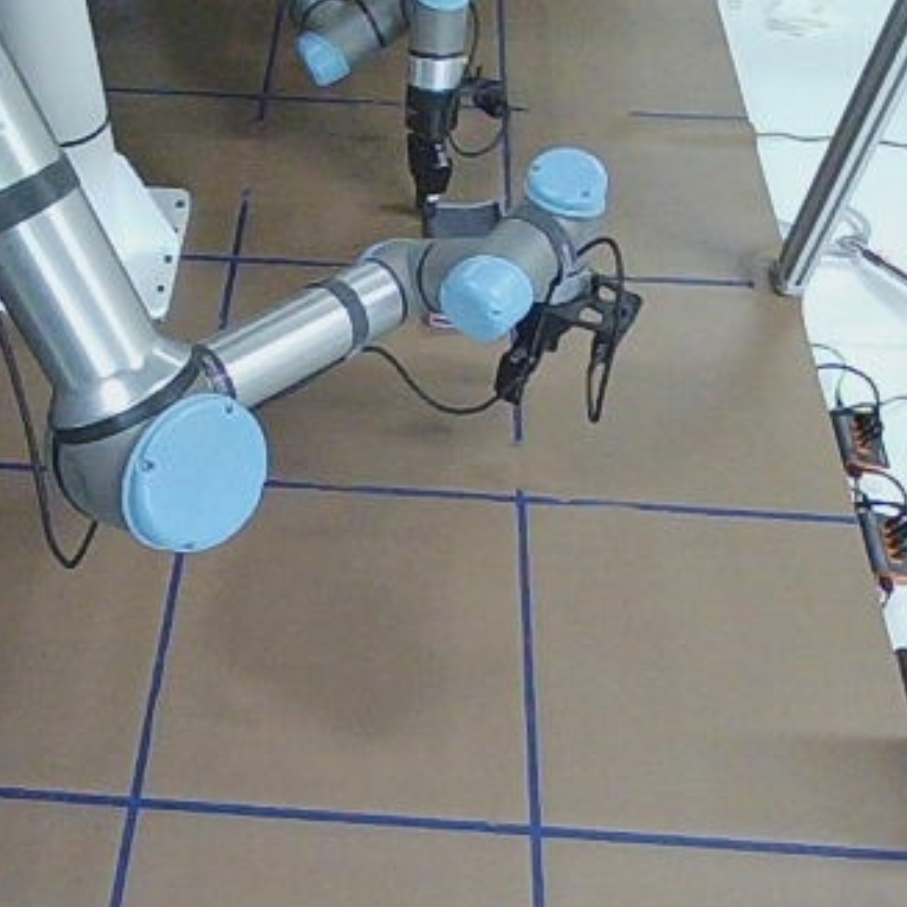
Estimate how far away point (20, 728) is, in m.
1.067
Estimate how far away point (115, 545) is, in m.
1.196
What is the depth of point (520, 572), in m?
1.181
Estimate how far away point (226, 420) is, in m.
0.720
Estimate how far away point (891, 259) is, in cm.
161.5
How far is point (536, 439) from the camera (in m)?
1.290
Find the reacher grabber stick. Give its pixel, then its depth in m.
(852, 231), 1.660 m
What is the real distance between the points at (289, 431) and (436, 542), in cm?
24.3
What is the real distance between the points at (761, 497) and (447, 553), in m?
0.391
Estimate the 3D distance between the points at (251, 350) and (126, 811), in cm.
47.1
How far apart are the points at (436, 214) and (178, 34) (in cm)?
66.5
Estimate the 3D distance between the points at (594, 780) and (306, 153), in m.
1.075
